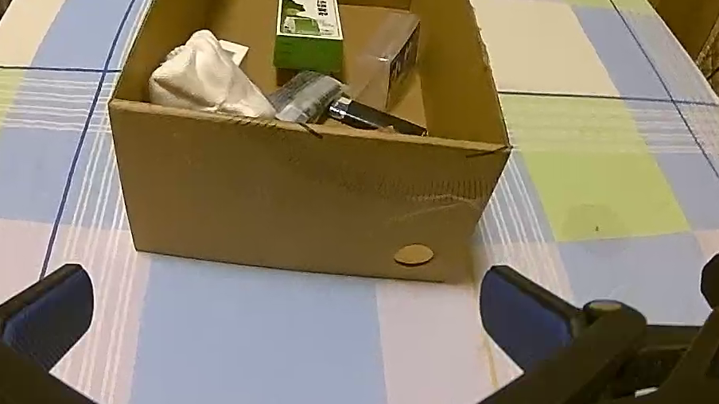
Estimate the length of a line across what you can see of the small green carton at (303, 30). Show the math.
Actual size ≈ 5.4 cm
Opposite edges: (277, 28), (341, 34)
Size in pixels = √((341 - 277)² + (34 - 28)²) = 64 px
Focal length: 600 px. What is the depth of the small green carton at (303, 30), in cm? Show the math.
Distance = focal length · actual size / size in pixels = 600 · 5.4 / 64 = 50.6 cm
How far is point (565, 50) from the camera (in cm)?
59.8
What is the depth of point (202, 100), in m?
0.374
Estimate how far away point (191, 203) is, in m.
0.340
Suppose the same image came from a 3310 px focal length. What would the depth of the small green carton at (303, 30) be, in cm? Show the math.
Distance = focal length · actual size / size in pixels = 3310 · 5.4 / 64 = 279.3 cm
